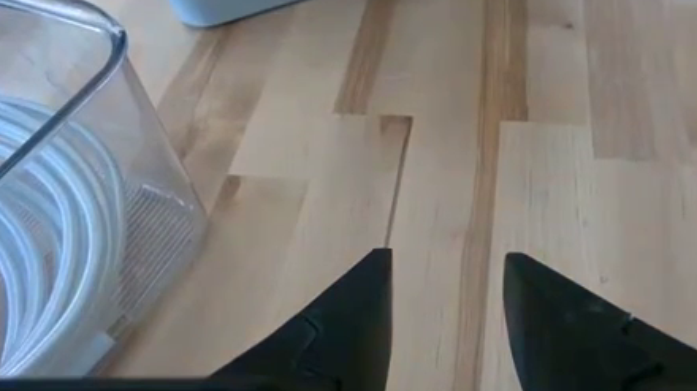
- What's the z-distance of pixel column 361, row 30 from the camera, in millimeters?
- 304 mm
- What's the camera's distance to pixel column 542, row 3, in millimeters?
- 288 mm
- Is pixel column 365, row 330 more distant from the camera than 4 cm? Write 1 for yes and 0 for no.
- 1
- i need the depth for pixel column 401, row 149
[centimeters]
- 24.9 cm
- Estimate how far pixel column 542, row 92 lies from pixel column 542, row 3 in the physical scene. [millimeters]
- 72 mm
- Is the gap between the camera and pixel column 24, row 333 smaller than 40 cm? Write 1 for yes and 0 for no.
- 1
